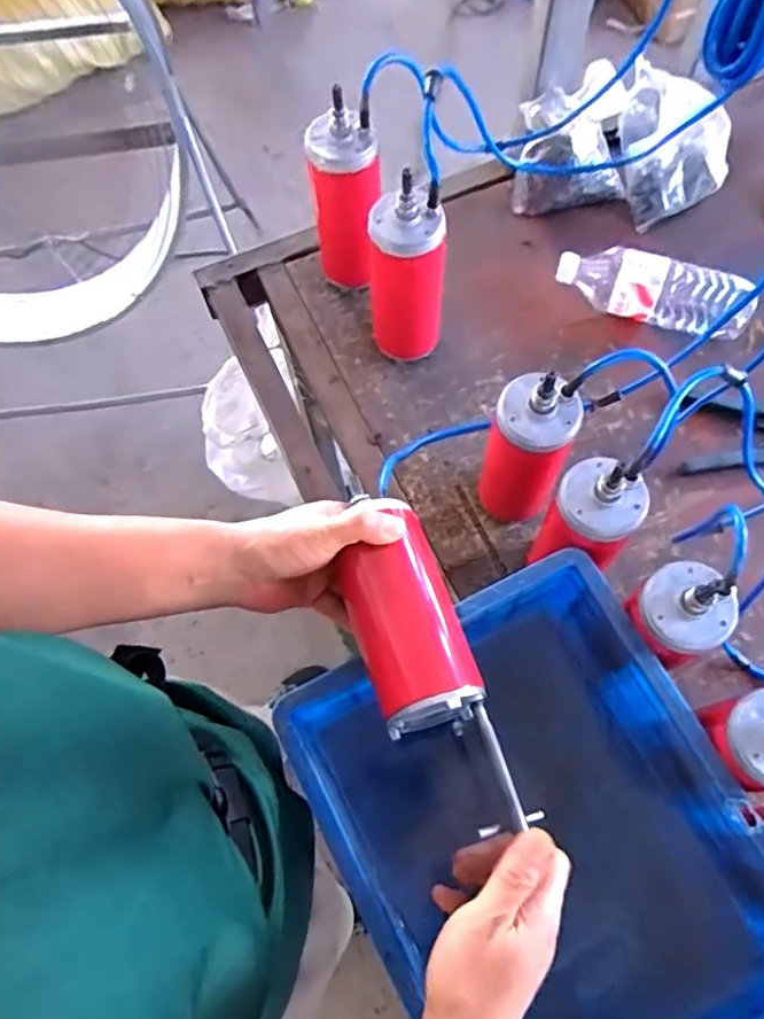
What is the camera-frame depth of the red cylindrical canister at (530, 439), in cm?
64.0
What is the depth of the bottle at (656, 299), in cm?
77.6
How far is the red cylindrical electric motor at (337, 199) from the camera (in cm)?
73.7
